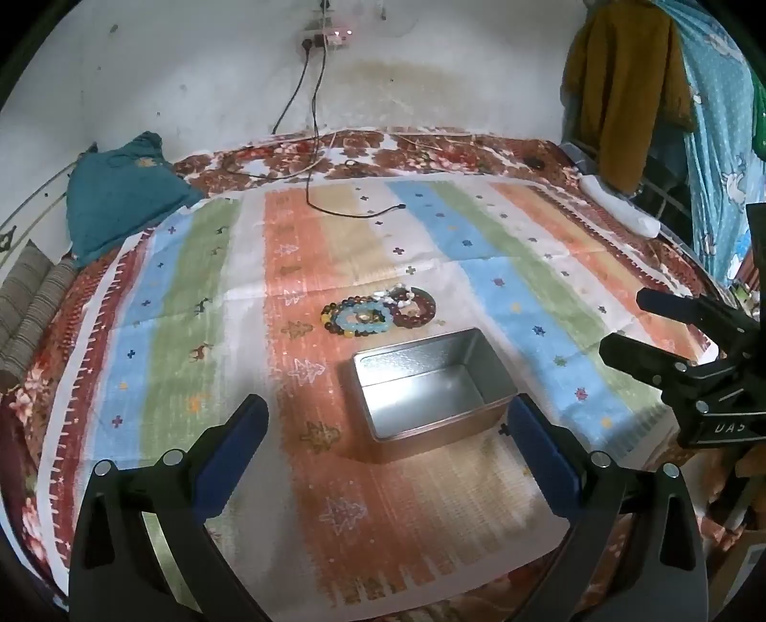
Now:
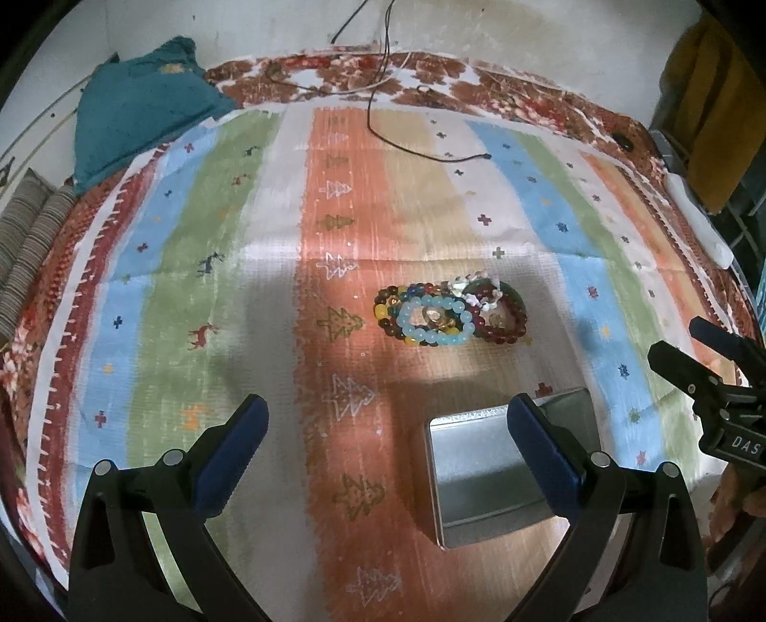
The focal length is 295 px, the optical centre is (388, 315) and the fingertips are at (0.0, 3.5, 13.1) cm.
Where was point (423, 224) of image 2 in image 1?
[351, 262]
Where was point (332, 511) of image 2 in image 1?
[300, 447]
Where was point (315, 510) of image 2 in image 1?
[287, 446]
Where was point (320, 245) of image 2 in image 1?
[279, 286]
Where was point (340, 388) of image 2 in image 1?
[300, 367]
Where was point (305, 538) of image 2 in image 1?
[280, 469]
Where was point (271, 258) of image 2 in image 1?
[246, 297]
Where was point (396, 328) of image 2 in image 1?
[337, 326]
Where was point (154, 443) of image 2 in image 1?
[163, 428]
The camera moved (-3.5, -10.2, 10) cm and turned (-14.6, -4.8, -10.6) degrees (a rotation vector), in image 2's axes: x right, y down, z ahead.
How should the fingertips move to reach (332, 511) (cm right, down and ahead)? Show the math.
Match in image 1: (300, 447)
Lens distortion: too large to triangulate
Depth by eye ≈ 18.3 cm
Right of the camera ≈ -4.1 cm
Down from the camera ≈ 14.7 cm
From the fingertips = (right, down, depth) - fingertips = (-4.1, 14.7, 18.3) - (0.0, 3.5, 13.1) = (-4.1, 11.2, 5.2) cm
Between the fingers? no
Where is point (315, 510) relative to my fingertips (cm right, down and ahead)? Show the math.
Match in image 1: (287, 446)
Lens distortion: too large to triangulate
Depth by eye ≈ 18.1 cm
Right of the camera ≈ -5.4 cm
Down from the camera ≈ 14.6 cm
From the fingertips = (right, down, depth) - fingertips = (-5.4, 14.6, 18.1) - (0.0, 3.5, 13.1) = (-5.4, 11.1, 5.0) cm
Between the fingers? no
